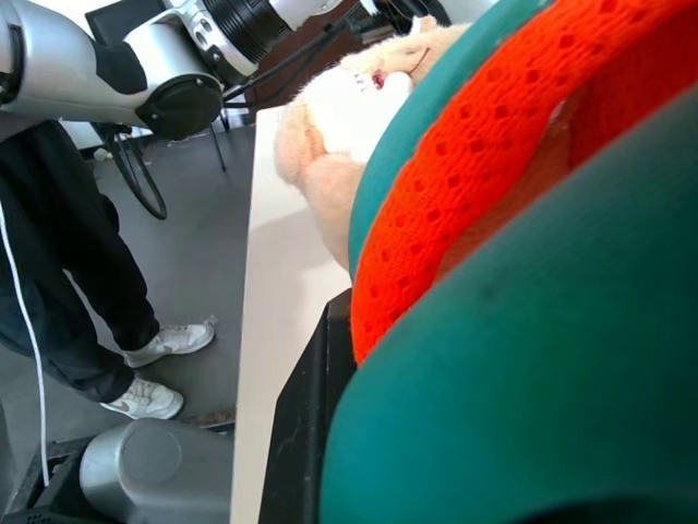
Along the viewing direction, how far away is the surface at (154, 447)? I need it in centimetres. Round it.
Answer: 38 cm
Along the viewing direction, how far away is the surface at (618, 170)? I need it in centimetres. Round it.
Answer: 5 cm
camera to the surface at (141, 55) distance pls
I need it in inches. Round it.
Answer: 11 in
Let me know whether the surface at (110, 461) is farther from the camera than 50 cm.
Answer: no
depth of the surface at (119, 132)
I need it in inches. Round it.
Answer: 12 in
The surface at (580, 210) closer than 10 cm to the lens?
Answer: yes
